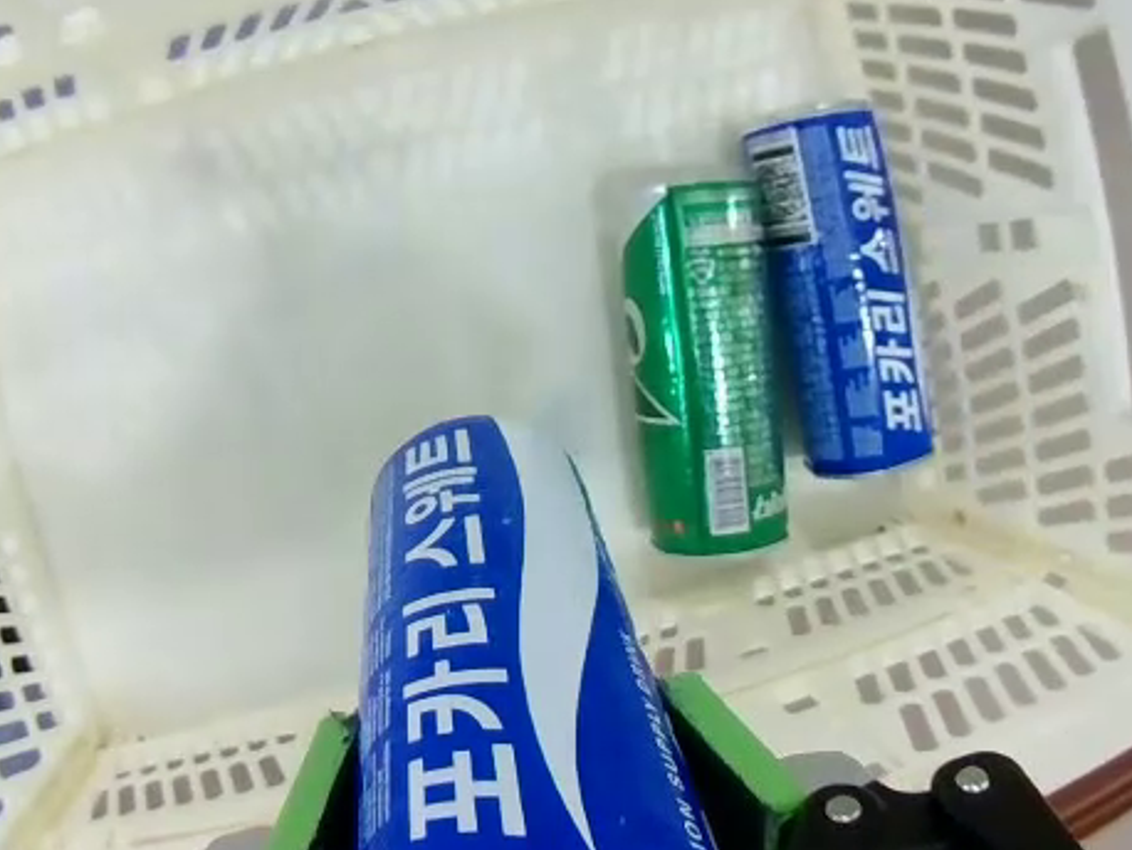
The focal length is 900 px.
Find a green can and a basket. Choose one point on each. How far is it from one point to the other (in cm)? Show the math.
Green can: at (698, 315), depth: about 28.5 cm
Basket: at (181, 174), depth: about 30.3 cm
Difference across the image: about 18.7 cm
Depth difference = 30.3 - 28.5 = 1.8 cm
Distance = sqrt(difference across the image^2 + depth difference^2) = sqrt(18.7^2 + 1.8^2) = 18.8 cm
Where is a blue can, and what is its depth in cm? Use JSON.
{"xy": [819, 166], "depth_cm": 28.0}
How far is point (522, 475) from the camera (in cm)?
16.5
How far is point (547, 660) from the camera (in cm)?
12.6
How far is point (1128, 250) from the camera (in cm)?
19.4
